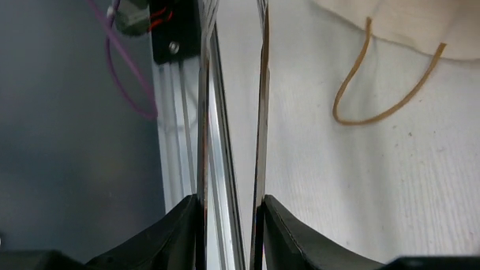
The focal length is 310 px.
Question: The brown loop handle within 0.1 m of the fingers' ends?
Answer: no

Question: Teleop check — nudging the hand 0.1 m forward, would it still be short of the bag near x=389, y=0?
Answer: yes

